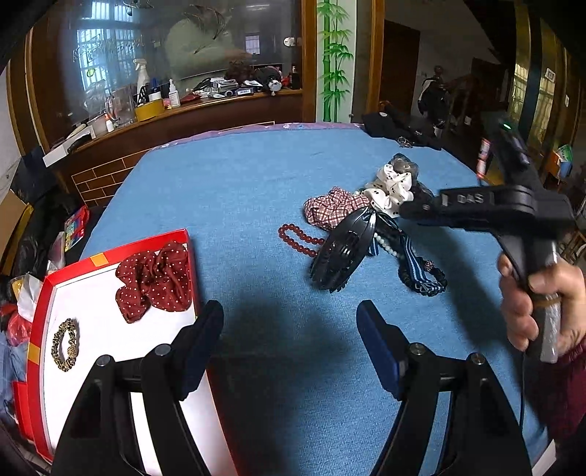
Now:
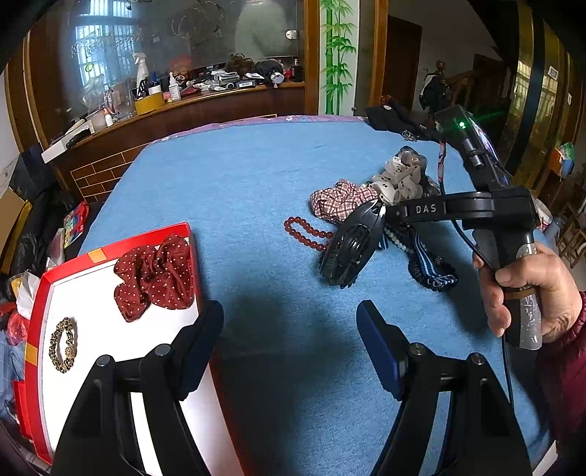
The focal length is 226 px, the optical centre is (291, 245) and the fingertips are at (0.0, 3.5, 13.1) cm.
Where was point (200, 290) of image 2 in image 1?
[197, 294]
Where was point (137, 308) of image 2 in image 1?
[138, 310]
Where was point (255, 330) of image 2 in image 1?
[249, 332]
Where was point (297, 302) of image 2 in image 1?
[289, 305]
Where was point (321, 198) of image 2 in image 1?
[314, 206]
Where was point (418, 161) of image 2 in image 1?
[410, 168]
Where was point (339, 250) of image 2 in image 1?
[330, 256]
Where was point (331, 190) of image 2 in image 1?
[324, 198]
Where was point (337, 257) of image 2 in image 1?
[328, 262]
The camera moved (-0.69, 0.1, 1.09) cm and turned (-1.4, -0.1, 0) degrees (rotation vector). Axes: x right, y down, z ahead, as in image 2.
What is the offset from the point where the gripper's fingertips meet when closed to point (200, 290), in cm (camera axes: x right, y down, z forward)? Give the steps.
Match in image 1: (197, 294)
Lens distortion: small
Corrected for the turn = (197, 294) rotated by (1.4, 0.1, 0) degrees = (198, 288)
Shift in x = 198 − 200 = -2 px, too small to triangulate
Estimated depth ≈ 20.3 cm
Right of the camera ≈ -8.8 cm
Down from the camera ≈ 4.4 cm
Offset = (right, down, depth) − fingertips = (-8.8, 4.4, 20.3) − (0.0, 3.5, 13.1) = (-8.8, 0.9, 7.2) cm
Would closing now pinch that exact spot? no
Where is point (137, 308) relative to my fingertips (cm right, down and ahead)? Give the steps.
Match in image 1: (138, 310)
Lens distortion: too large to triangulate
Estimated depth ≈ 16.8 cm
Right of the camera ≈ -14.2 cm
Down from the camera ≈ 5.9 cm
Offset = (right, down, depth) − fingertips = (-14.2, 5.9, 16.8) − (0.0, 3.5, 13.1) = (-14.2, 2.4, 3.7) cm
Would closing now pinch that exact spot? no
